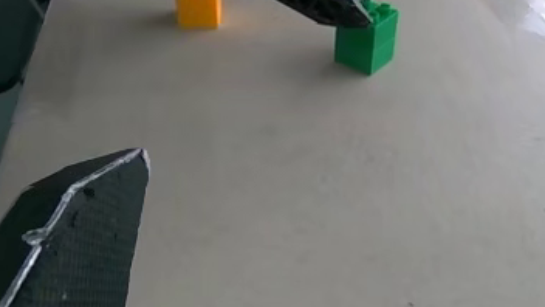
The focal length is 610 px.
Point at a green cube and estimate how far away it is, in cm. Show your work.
Pixel: (364, 50)
Edges: (336, 33), (393, 40)
Apparent size = √((393 - 336)² + (40 - 33)²) = 57 px
Physical size ≈ 3.9 cm
Distance from the camera = focal length × physical size / apparent size = 610 × 3.9 / 57 = 41.7 cm
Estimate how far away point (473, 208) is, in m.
0.310
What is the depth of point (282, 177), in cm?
32.7
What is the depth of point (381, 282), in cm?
27.1
